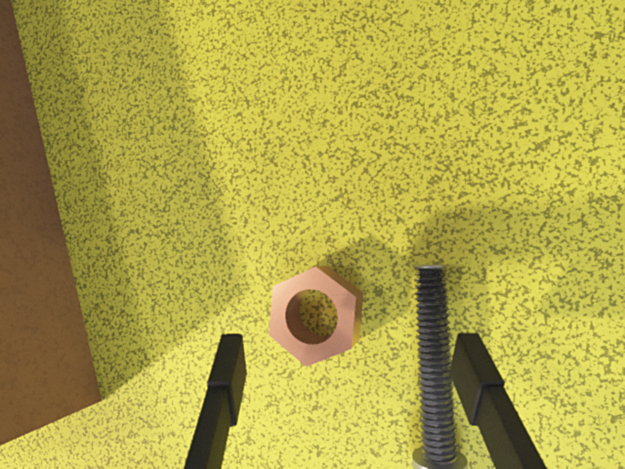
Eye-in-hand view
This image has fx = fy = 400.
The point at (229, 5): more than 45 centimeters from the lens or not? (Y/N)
N

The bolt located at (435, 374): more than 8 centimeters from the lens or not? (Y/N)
Y

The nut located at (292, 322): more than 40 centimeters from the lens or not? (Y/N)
N

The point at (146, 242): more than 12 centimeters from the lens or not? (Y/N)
Y

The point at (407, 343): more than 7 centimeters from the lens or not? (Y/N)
Y

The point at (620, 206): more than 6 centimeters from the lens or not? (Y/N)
Y

